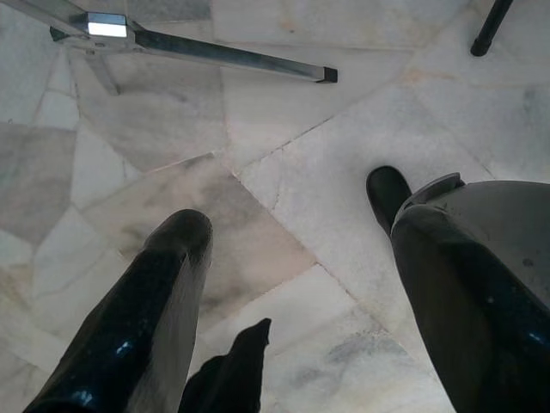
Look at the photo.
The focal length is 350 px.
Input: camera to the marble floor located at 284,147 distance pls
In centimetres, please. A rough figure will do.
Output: 62 centimetres
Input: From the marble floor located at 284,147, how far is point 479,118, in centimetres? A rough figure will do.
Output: 33 centimetres
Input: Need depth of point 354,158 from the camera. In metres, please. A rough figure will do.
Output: 0.61 metres
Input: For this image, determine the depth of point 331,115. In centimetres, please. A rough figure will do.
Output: 60 centimetres
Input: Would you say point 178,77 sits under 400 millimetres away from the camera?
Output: nope
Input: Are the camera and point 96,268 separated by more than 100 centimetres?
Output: nope
